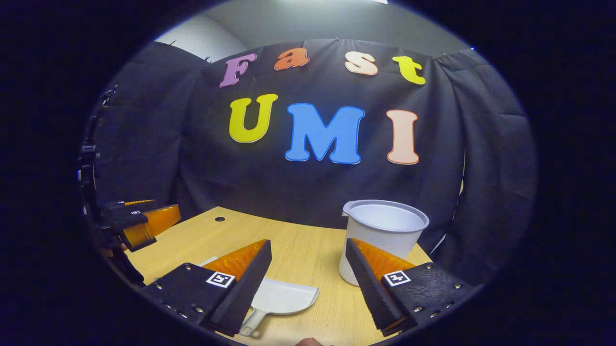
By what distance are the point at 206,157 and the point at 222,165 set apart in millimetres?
154

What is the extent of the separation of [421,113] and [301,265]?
1.003 meters

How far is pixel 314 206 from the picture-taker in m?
0.755

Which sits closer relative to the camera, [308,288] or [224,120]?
[308,288]

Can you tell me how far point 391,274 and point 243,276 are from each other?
0.322ft

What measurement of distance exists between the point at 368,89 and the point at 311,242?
35.68 inches

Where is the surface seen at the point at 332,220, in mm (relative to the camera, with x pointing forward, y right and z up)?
(748, 120, -255)

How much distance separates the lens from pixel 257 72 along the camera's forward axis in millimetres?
769

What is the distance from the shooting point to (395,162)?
68.6cm

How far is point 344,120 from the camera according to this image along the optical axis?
70.8 centimetres

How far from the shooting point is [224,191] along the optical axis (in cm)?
82.4

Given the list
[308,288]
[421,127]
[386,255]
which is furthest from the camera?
[421,127]

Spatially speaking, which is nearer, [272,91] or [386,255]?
[386,255]

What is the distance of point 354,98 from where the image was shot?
687 millimetres

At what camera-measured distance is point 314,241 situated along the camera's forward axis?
583 millimetres

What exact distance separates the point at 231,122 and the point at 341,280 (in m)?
1.031

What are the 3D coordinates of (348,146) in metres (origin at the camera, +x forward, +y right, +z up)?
(0.717, 0.189, 0.165)

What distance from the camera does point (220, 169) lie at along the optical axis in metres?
0.819

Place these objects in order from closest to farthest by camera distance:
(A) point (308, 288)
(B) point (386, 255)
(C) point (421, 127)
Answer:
(B) point (386, 255) → (A) point (308, 288) → (C) point (421, 127)

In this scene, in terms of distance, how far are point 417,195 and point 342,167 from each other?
455 mm

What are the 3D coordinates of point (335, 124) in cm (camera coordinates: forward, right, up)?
(71.6, 12.9, 29.4)

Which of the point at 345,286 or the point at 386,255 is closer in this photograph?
the point at 386,255

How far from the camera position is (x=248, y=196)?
0.805 m
